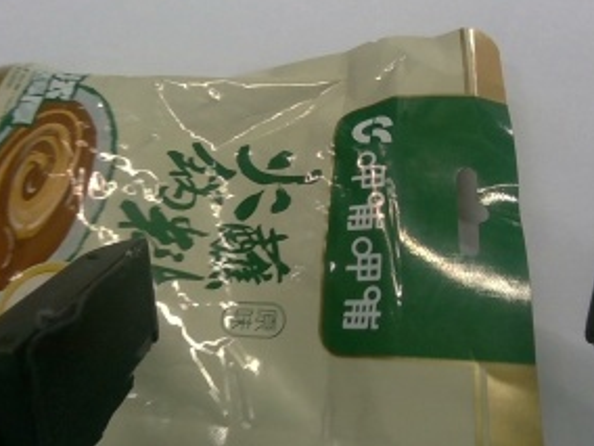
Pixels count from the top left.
1. As seen in the photo, which lies farther from the camera: the spot at pixel (492, 394) or the spot at pixel (310, 135)?
the spot at pixel (310, 135)
2. Is the spot at pixel (153, 114) further away from the camera than the spot at pixel (482, 417)?
yes
3. Would you say the spot at pixel (67, 342) sits under 2 inches away from the camera?
no
